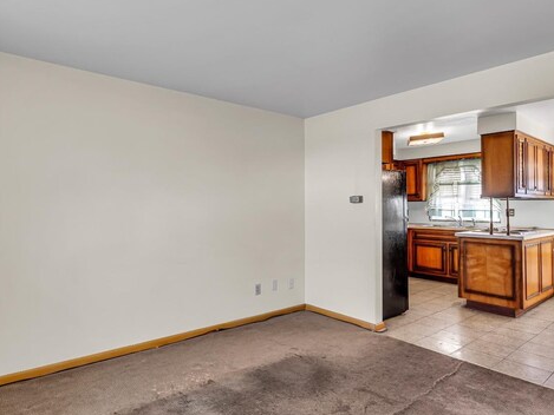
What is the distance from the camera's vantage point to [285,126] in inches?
181

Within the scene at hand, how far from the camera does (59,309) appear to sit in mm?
2771

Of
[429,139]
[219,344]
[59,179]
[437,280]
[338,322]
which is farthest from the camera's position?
[437,280]

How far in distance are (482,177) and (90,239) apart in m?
4.68

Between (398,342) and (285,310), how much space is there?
1.37 m

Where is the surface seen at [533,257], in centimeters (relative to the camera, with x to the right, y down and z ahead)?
(319, 63, 486)

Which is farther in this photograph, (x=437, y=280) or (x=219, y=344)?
(x=437, y=280)

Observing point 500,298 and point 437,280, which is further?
point 437,280

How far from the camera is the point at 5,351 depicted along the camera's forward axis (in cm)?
252

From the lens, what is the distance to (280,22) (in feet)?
7.52

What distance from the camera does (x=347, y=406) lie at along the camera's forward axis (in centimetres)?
248

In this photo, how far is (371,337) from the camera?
3782mm

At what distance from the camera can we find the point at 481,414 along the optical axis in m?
2.46

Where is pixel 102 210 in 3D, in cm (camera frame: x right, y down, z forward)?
(-152, 3, 302)

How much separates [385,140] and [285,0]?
265 centimetres

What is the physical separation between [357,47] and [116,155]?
216 centimetres

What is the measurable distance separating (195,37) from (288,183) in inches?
96.5

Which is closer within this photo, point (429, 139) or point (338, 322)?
point (338, 322)

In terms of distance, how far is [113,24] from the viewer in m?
2.21

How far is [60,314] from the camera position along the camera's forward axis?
2.78 m

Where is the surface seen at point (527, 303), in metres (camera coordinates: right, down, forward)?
(3.01, 1.17, 4.70)

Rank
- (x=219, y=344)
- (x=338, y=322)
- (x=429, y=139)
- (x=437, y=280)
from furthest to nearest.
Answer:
(x=437, y=280), (x=429, y=139), (x=338, y=322), (x=219, y=344)

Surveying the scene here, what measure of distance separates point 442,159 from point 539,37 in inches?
175
